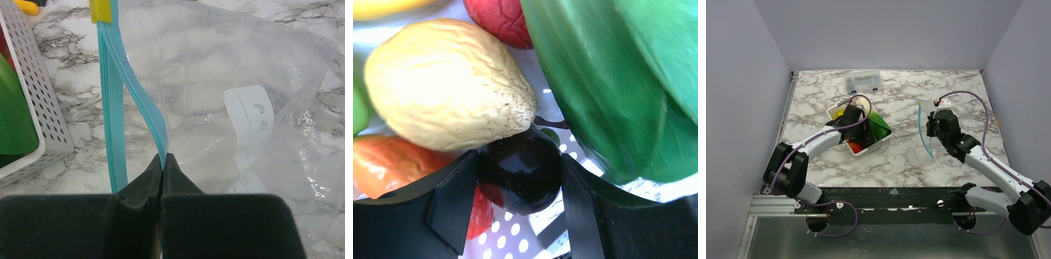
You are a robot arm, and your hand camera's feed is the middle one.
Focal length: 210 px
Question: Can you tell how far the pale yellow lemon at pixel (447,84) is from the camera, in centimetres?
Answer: 8.8 centimetres

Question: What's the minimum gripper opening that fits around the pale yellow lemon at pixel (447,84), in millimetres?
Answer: 68 millimetres

